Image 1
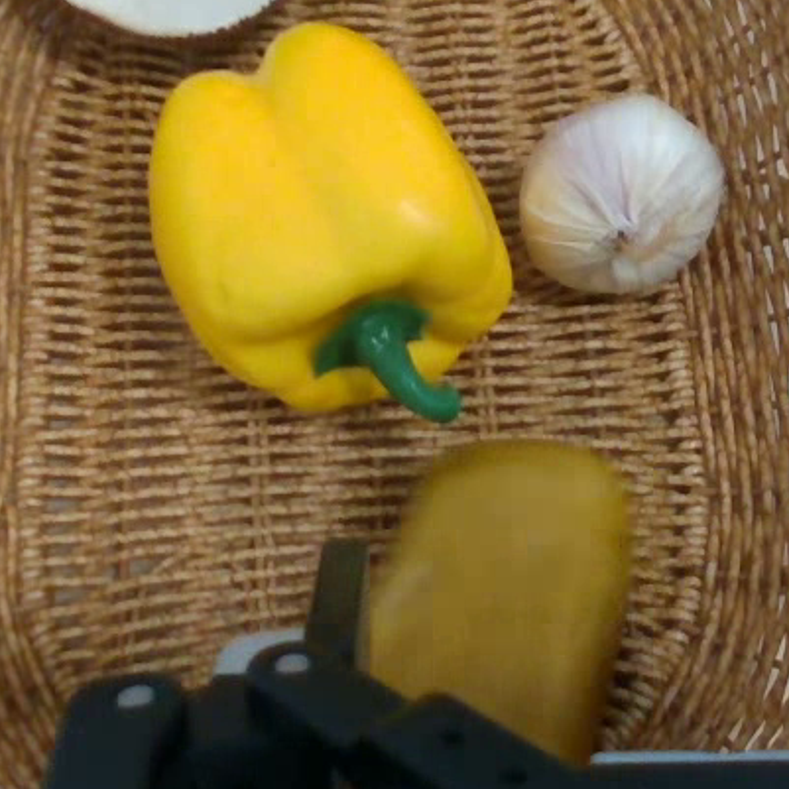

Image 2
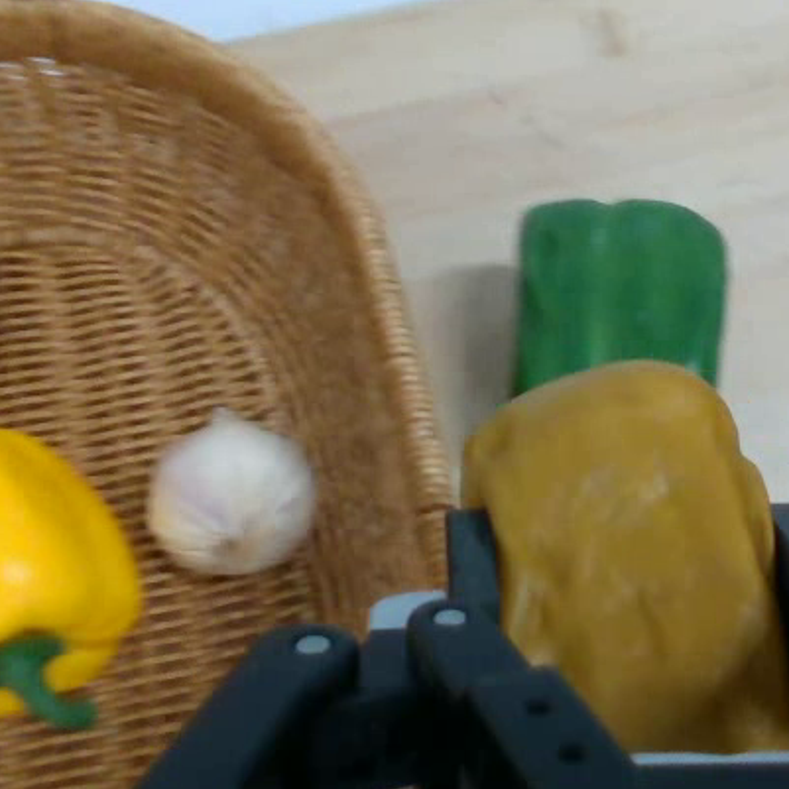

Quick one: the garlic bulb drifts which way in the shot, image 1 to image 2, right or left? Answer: left
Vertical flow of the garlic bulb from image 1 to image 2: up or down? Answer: down
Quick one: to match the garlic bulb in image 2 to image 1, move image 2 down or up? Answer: up
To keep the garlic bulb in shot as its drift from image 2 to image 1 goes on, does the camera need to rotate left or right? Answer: right
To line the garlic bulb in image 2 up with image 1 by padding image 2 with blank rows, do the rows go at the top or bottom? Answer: bottom
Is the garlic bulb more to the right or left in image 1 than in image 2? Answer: right
